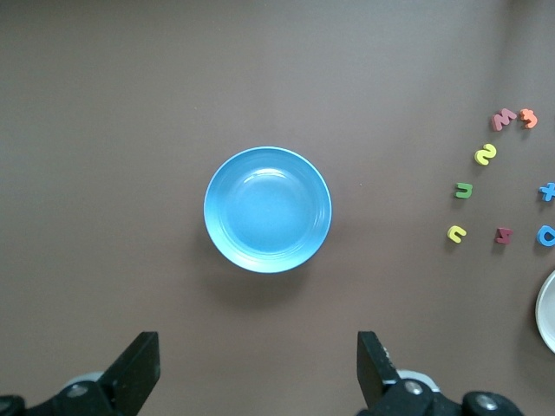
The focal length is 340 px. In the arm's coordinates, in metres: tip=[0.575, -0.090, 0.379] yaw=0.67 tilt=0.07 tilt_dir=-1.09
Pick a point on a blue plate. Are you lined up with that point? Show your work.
Blue plate: at (266, 201)
Where the gripper would land: (276, 213)
Gap right in the picture ~ -0.016 m
Gap up in the picture ~ 0.020 m
Picture right, in the arm's axes = (cos(yaw), sin(yaw)) = (cos(0.67), sin(0.67)) = (0.784, 0.621)
Picture up, in the arm's axes = (-sin(yaw), cos(yaw)) = (-0.621, 0.784)
Move = gap right * picture right + gap up * picture up = -0.016 * (0.784, 0.621) + 0.020 * (-0.621, 0.784) = (-0.025, 0.006) m
Target = tip + move = (0.575, -0.090) + (-0.025, 0.006) = (0.550, -0.084) m
Length of the move = sqrt((-0.025)**2 + 0.006**2) = 0.026 m
Lined up (within 0.02 m)? 0.026 >= 0.02, so no
